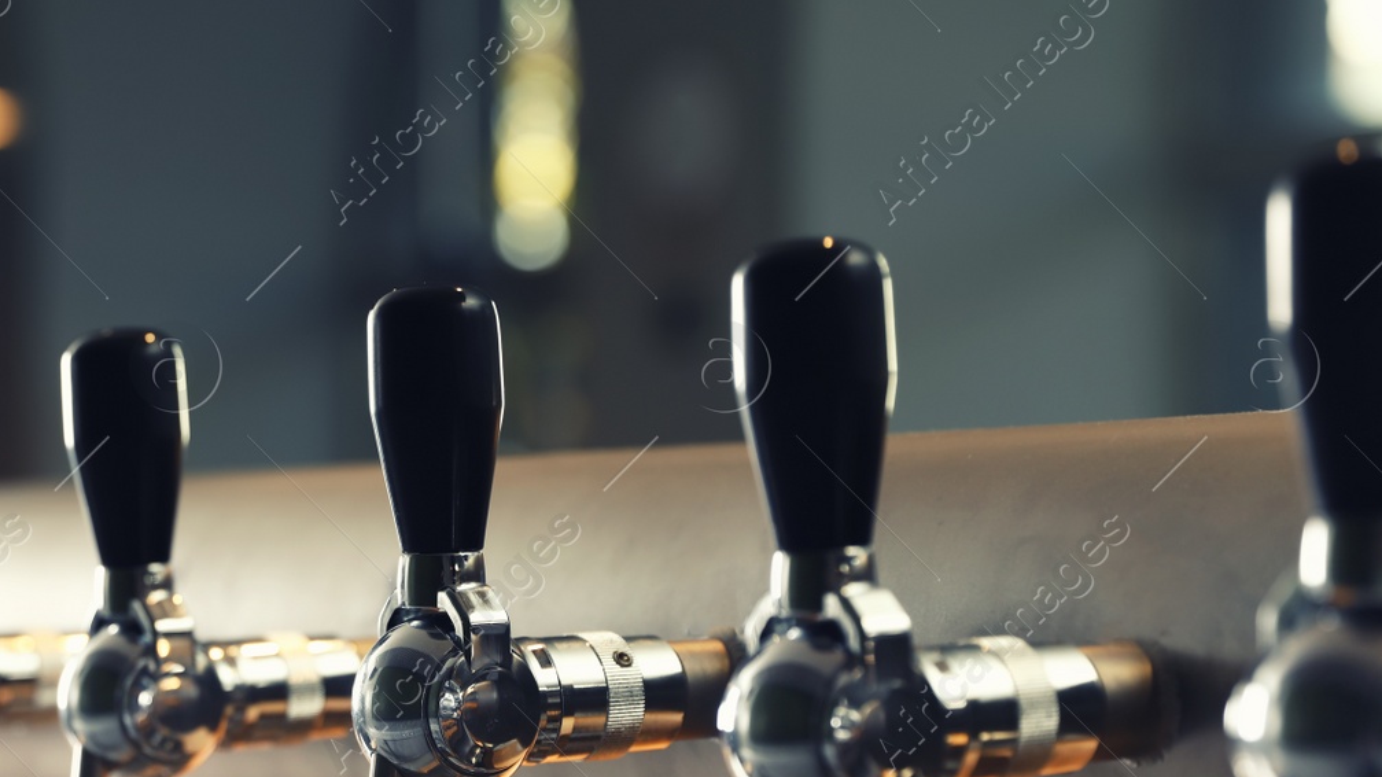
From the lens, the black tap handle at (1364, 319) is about 85.6 centimetres away.
